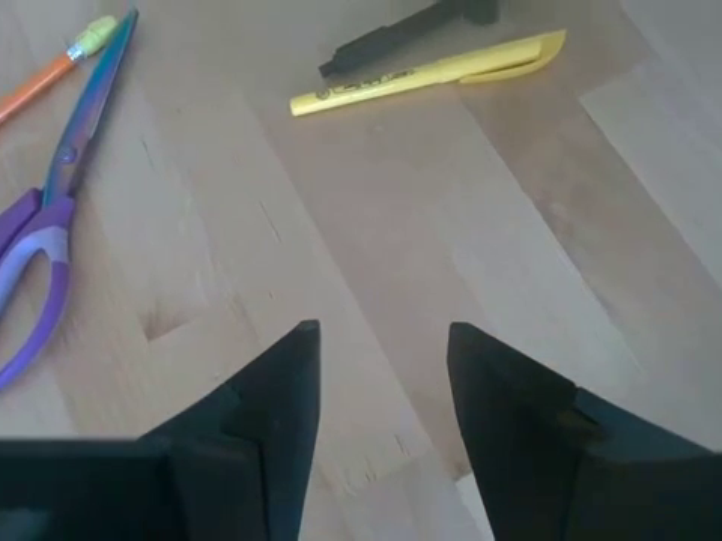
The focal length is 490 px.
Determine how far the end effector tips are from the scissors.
20.6 cm
